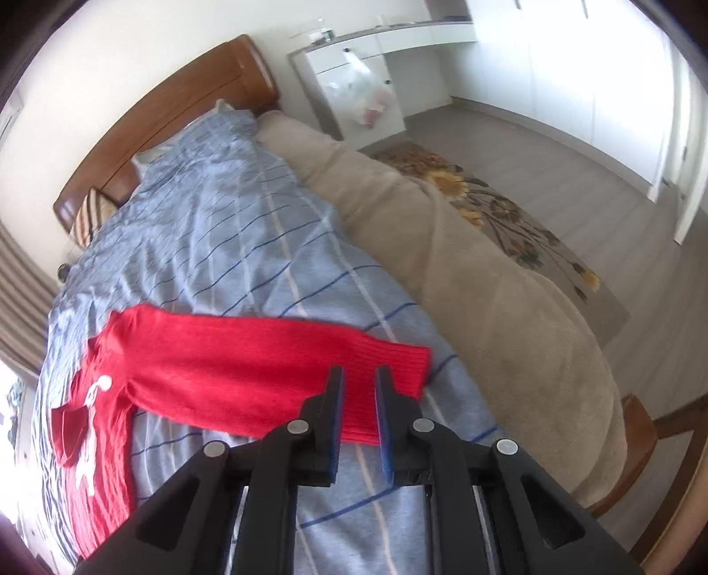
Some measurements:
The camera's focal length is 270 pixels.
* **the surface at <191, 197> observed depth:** 0.585 m
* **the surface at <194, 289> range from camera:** 0.292 m
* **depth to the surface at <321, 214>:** 0.292 m
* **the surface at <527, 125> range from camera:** 1.267 m
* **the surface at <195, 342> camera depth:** 0.241 m
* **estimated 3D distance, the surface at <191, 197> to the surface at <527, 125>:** 1.941 m
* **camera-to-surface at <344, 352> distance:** 0.181 m
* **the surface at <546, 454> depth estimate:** 0.121 m
